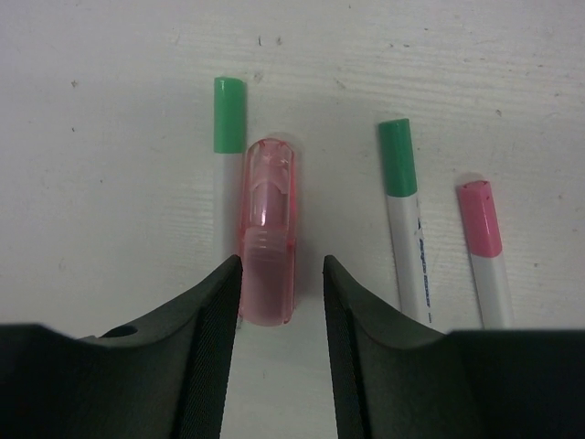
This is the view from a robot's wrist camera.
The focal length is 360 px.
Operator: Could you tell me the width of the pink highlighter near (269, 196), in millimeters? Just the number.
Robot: 24
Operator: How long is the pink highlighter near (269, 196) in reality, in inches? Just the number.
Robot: 3.3
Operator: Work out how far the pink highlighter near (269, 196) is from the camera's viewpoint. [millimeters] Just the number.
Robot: 151
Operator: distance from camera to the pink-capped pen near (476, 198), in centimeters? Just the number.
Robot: 14.3
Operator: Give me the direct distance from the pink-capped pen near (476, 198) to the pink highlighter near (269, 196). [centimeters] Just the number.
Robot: 8.5
